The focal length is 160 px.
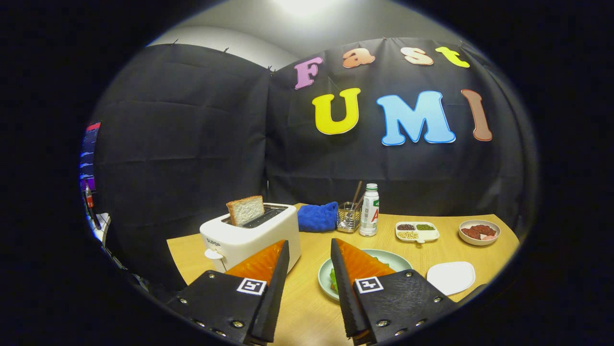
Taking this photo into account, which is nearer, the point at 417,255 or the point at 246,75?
the point at 417,255

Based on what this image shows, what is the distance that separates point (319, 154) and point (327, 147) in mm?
65

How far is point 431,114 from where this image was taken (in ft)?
1.57

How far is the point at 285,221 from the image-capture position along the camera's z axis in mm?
296

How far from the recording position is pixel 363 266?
0.287 feet

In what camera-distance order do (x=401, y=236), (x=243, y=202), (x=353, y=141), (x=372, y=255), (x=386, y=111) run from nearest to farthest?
(x=243, y=202) → (x=372, y=255) → (x=401, y=236) → (x=386, y=111) → (x=353, y=141)

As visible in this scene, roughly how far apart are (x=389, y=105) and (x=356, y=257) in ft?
2.53

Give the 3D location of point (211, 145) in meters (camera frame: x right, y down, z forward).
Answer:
(-0.624, -0.239, 0.820)

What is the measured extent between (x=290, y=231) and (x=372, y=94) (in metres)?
0.79

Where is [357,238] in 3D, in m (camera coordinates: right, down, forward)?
(0.154, 0.226, 0.478)

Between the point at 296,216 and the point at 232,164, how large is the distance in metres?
0.81

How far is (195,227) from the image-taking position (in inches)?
29.21

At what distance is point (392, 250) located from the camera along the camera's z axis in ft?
1.22

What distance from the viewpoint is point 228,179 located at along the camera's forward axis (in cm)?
93.9

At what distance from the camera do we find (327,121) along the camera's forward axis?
0.83 metres

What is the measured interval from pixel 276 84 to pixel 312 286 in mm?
1450

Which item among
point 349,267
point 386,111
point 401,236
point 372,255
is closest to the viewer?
point 349,267

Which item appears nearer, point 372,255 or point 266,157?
point 372,255

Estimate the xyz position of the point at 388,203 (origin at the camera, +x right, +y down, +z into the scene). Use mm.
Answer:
(357, 129, 664)

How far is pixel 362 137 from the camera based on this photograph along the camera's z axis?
717 millimetres

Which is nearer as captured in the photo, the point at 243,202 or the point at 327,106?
the point at 243,202

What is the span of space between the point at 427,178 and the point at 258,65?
61.41 inches

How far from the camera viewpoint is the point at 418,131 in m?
0.54
